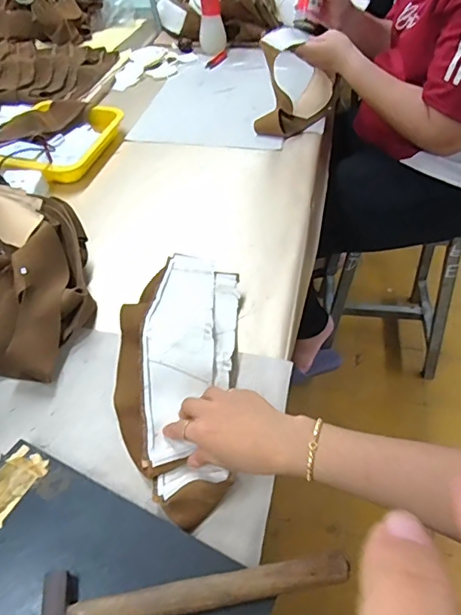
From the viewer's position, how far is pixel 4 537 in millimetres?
448

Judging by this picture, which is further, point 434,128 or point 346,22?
point 346,22

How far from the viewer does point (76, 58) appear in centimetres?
121.4

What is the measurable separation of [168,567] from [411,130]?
82.3cm

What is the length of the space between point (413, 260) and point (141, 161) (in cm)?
106.5

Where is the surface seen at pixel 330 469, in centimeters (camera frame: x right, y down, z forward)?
(8.2, 13.3, 39.7)

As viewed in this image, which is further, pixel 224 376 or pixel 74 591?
pixel 224 376

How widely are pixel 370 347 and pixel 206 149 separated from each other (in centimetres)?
82.4

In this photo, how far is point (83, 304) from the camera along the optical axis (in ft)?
2.04

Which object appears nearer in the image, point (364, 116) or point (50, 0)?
point (364, 116)

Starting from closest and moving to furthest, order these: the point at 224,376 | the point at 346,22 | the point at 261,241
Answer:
the point at 224,376
the point at 261,241
the point at 346,22

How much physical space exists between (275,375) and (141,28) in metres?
1.38

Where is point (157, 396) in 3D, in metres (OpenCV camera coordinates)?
(-0.082, 0.100, 0.543)

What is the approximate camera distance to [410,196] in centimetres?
99.6

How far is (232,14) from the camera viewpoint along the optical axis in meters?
1.29

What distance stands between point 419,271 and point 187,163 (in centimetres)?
95.1

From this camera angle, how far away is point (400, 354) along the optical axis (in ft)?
4.86

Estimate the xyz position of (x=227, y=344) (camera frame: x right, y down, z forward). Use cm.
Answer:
(-0.3, 4.5, 59.5)

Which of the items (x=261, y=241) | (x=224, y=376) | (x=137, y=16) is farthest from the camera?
(x=137, y=16)

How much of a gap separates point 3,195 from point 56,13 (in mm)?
922

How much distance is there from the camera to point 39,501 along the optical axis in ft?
1.54

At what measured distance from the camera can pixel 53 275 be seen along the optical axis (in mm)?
639

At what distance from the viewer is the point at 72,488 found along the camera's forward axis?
1.570 feet
